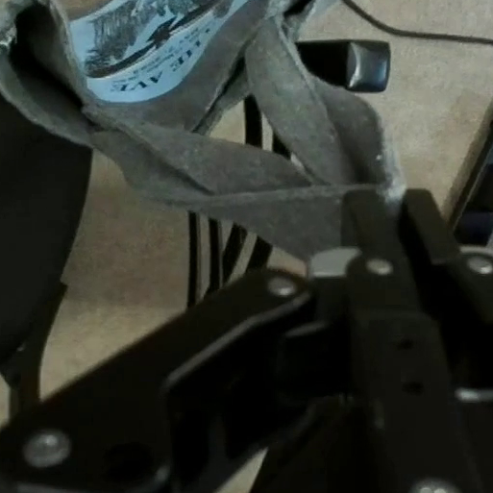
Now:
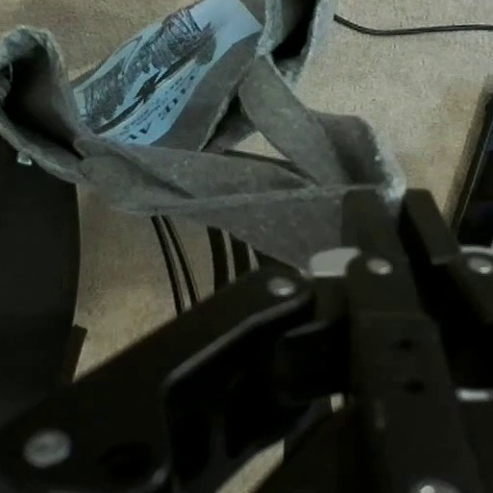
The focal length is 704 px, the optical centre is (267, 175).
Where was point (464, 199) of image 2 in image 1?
[459, 210]
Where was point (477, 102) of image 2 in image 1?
[483, 116]
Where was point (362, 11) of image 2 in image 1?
[386, 8]
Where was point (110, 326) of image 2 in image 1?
[93, 283]
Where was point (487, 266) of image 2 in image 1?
on the gripper
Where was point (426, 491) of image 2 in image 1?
on the gripper
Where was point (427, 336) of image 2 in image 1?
on the gripper
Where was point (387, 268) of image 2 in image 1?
on the gripper
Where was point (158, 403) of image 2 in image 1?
on the gripper
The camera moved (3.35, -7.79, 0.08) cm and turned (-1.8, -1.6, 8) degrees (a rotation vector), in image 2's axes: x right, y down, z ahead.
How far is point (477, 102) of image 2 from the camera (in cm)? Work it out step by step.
Same point in image 1: (483, 116)
Lens distortion: small
Without the rotation = (483, 116) rotated by (1.8, 1.6, -8) degrees = (493, 62)
Disparity in y = 62 - 102 = -40 px
Pixels from centre = 62 - 175 = -113 px
Depth = (focal length * move down - pixels from centre * move ahead) / disparity = (704 * (-7.79) - (-113) * 0.08) / (-40) = (-5484.16 - (-9.04)) / (-40) = -5475.12 / (-40) = 136.9 cm
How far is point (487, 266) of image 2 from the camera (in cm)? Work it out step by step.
Same point in image 1: it moves with the camera, so can't triangulate
Depth by eye ~ 12.7 cm
